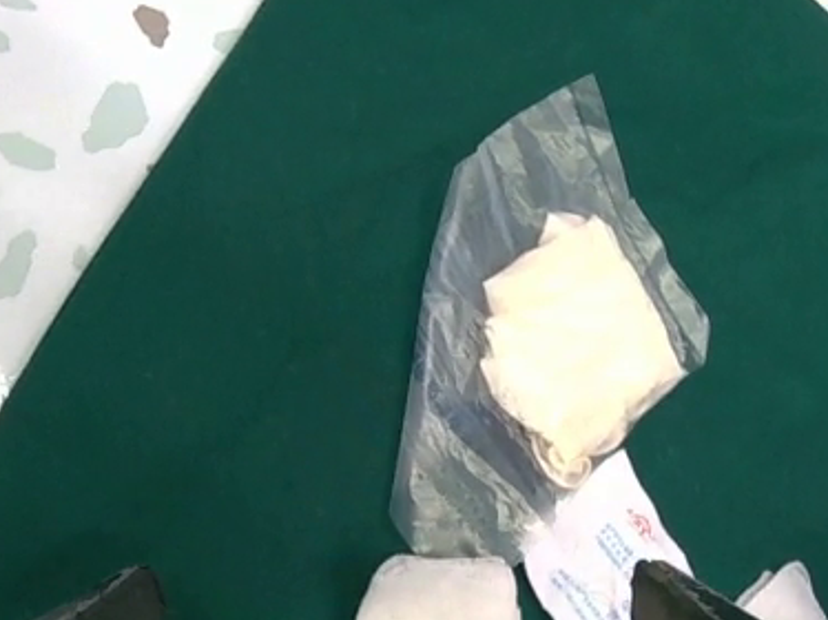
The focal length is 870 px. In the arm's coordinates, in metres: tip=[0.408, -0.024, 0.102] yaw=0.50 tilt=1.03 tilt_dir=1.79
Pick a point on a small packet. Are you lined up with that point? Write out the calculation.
Small packet: pixel (559, 319)
Spot straight below the gripper: (268, 567)
Offset right in the image ≈ 0.086 m
Offset up in the image ≈ 0.075 m
Image right, in the arm's axes = (cos(yaw), sin(yaw)) = (cos(0.50), sin(0.50)) = (0.878, 0.479)
Image up, in the arm's axes = (-sin(yaw), cos(yaw)) = (-0.479, 0.878)
Move = offset right × image right + offset up × image up = 0.086 × (0.878, 0.479) + 0.075 × (-0.479, 0.878) = (0.040, 0.107) m
New position = tip + move = (0.408, -0.024) + (0.040, 0.107) = (0.448, 0.083) m
Length of the move = √(0.040² + 0.107²) = 0.114 m
Lined up (within 0.02 m)? 0.114 ≥ 0.02, so no
